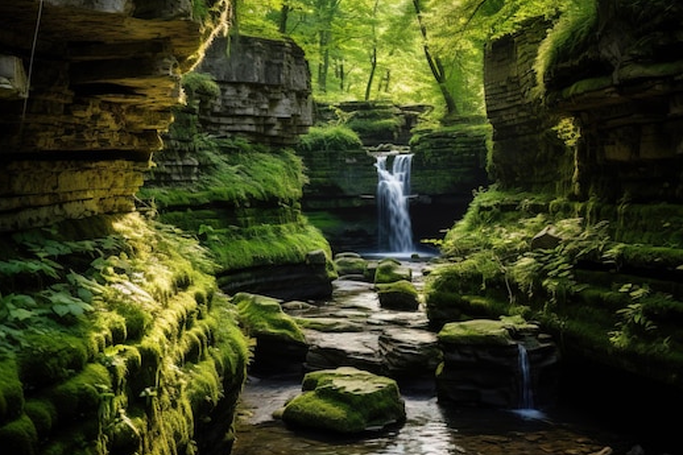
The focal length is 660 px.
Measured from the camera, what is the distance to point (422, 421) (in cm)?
991

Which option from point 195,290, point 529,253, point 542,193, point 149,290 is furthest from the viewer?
point 542,193

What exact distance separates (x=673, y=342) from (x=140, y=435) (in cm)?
662

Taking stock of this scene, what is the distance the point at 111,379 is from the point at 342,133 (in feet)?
79.8

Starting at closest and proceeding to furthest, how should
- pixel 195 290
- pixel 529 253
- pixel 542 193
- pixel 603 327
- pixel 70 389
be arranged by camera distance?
pixel 70 389, pixel 195 290, pixel 603 327, pixel 529 253, pixel 542 193

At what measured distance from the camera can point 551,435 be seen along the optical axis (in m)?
9.23

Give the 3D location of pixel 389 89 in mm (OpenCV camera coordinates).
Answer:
(2983, -8587, 40417)

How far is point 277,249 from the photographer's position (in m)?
18.3

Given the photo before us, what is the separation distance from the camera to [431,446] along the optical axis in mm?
8962

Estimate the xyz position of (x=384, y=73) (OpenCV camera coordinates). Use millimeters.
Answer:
(2674, -9634, 40667)

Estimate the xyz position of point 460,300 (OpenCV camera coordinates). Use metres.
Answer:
(2.38, 1.45, 13.15)

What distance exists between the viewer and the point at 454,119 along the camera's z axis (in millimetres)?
29826

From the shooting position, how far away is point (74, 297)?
491cm

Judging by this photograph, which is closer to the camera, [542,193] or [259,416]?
[259,416]

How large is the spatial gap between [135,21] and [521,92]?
14.5 meters

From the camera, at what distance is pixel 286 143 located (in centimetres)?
2173

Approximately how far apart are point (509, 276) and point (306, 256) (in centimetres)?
781

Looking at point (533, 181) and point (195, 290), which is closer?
point (195, 290)

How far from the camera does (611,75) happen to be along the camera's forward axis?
9.74 metres

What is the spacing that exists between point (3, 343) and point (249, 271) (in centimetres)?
1359

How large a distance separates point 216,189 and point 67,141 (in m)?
11.4

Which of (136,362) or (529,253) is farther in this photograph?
(529,253)

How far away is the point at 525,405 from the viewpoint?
10351 millimetres
